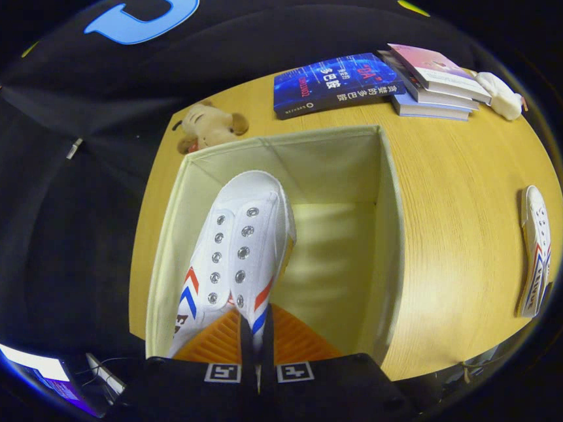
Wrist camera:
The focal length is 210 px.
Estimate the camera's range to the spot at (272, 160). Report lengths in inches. 8.4
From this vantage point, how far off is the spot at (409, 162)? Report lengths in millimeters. 294
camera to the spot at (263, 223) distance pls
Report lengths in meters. 0.144
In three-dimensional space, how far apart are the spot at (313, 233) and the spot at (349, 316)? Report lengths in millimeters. 144
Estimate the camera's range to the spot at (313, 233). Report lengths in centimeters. 30.8
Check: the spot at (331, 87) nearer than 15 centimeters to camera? No
